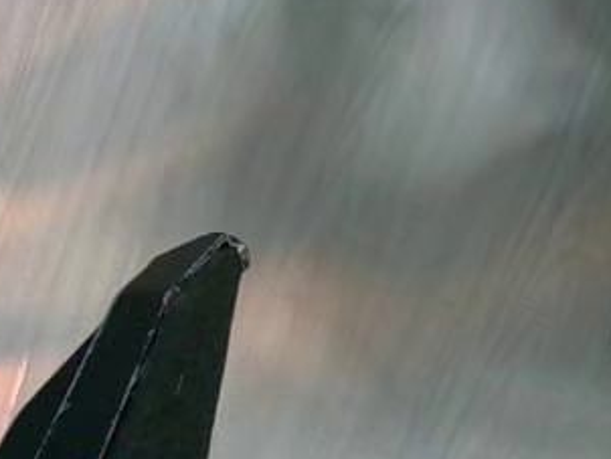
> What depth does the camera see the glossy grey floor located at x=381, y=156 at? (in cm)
63 centimetres
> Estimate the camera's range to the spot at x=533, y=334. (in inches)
25 inches
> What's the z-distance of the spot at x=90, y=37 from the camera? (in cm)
68 centimetres
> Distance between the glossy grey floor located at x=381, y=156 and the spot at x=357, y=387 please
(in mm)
185 millimetres
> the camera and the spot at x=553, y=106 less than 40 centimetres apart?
No
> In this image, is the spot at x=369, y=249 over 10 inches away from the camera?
Yes
